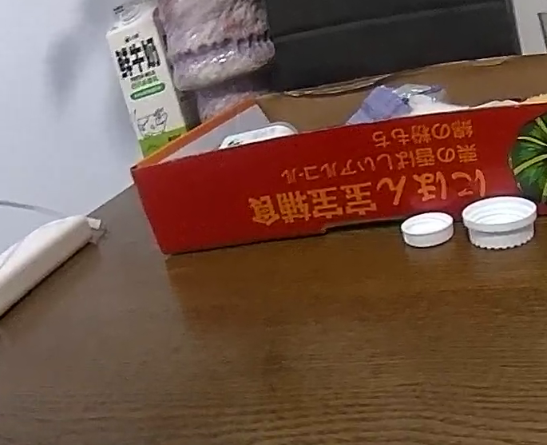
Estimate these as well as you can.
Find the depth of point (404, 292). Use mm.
Maybe 286 mm.
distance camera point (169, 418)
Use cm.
Looks like 24.5 cm.
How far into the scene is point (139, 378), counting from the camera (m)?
0.284 m from the camera.
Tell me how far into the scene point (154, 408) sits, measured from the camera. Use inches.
10.1 in from the camera.
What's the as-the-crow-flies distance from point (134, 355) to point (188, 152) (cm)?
Approximately 21.0 cm.
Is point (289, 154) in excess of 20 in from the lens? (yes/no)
no
